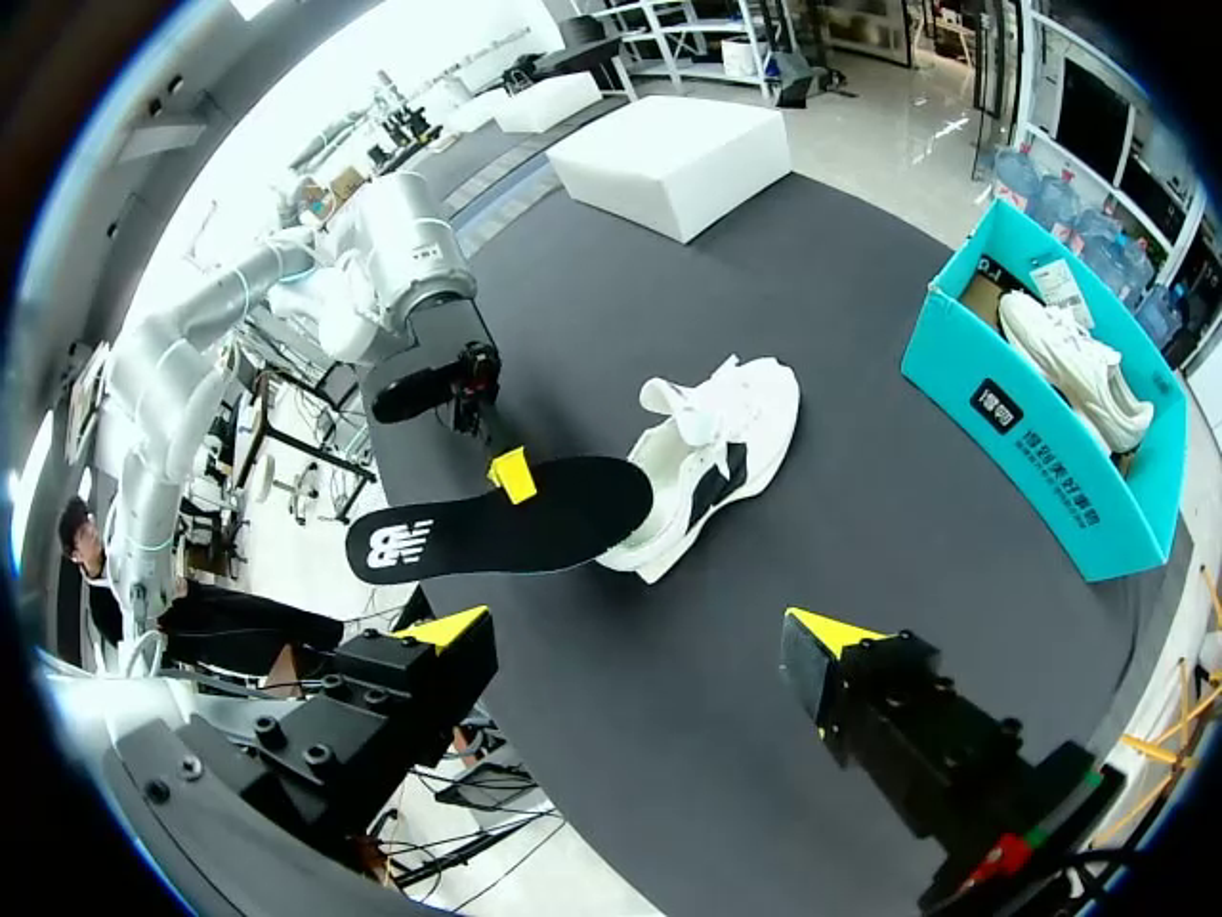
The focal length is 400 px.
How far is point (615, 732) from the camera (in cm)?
38.5
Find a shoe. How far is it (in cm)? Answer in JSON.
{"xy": [718, 447], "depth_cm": 36.7}
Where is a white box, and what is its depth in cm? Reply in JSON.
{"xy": [669, 163], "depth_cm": 46.6}
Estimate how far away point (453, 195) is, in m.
1.056
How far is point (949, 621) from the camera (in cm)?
31.0
